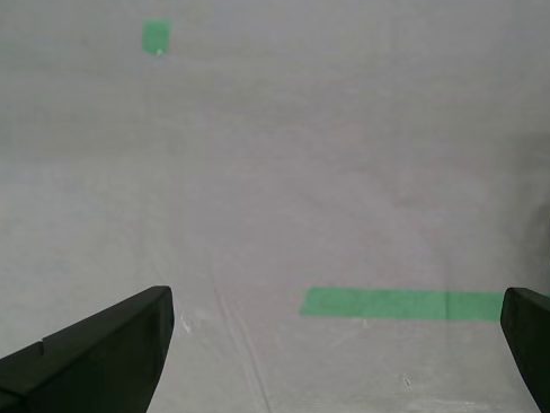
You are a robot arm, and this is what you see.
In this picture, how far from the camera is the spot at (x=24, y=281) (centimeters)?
29.3 cm.
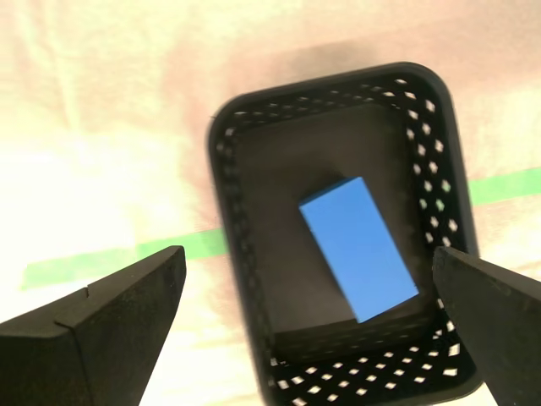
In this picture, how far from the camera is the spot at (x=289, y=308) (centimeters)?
24.3 cm.
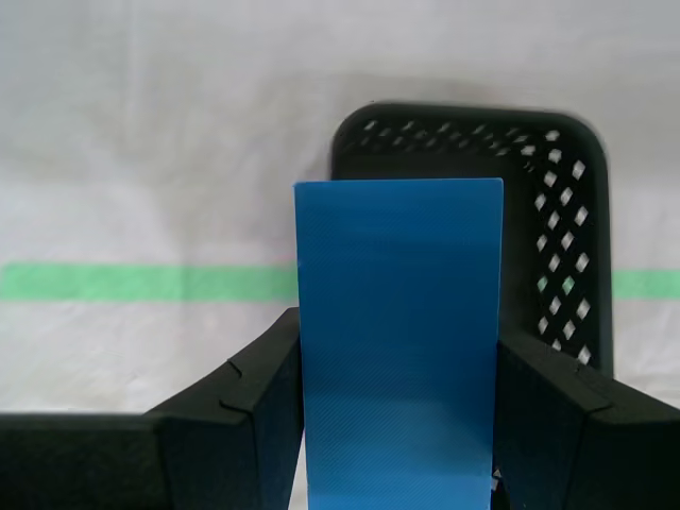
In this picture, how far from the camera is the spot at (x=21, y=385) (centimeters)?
21.0 cm.
